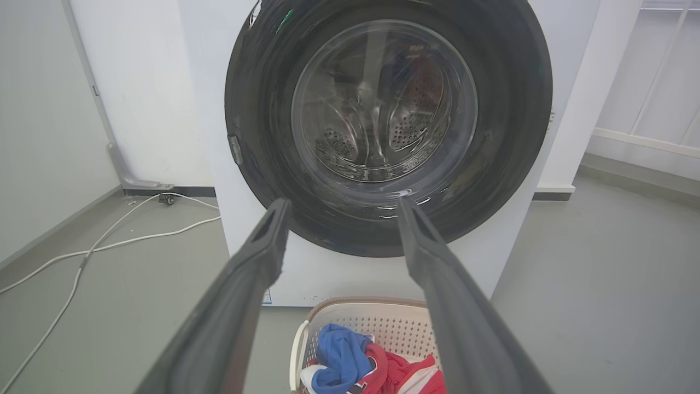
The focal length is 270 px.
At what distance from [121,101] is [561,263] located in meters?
1.67

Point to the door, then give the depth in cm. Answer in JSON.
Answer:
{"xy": [386, 109], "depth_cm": 48.0}

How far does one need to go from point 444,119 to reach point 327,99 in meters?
0.21

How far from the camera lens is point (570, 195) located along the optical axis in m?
1.19

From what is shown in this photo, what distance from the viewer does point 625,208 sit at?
3.734 ft

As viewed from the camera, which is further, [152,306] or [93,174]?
[93,174]

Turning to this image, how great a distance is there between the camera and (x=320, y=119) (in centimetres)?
47.8

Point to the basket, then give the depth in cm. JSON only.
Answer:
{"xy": [372, 307], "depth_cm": 54.5}

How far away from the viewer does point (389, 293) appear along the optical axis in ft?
2.07

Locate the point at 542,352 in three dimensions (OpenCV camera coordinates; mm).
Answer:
(450, 375, 596)

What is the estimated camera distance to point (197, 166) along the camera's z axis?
1130 millimetres

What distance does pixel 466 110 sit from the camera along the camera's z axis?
0.46 metres

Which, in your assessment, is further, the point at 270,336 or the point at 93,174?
the point at 93,174

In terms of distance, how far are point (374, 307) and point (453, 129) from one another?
37.8cm

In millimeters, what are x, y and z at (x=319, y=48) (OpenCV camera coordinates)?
(-41, -209, 398)

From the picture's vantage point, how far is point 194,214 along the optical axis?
1081mm

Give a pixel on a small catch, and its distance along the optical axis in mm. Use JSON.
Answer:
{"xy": [234, 148], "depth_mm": 427}

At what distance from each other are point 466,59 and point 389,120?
157mm

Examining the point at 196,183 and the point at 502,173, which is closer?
the point at 502,173

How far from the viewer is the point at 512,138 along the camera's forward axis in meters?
0.42
